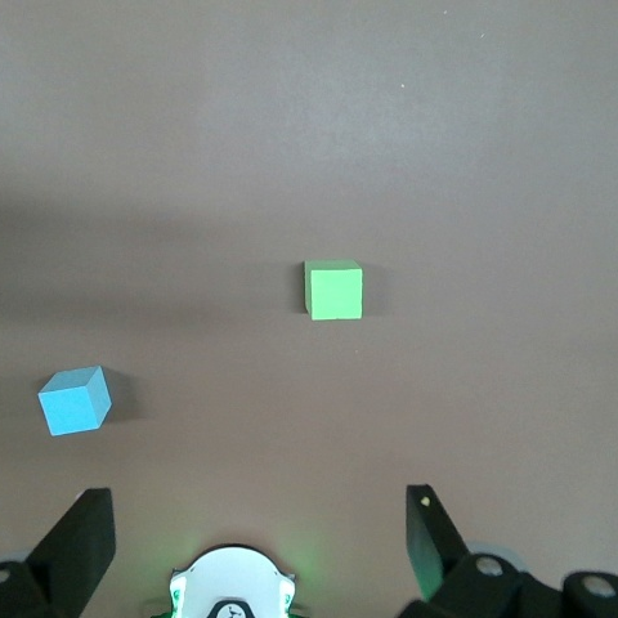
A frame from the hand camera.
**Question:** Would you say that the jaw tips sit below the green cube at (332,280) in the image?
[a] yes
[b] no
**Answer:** a

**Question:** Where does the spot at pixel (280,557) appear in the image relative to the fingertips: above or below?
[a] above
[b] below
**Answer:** b

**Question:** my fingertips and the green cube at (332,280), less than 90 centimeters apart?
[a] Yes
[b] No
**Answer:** a

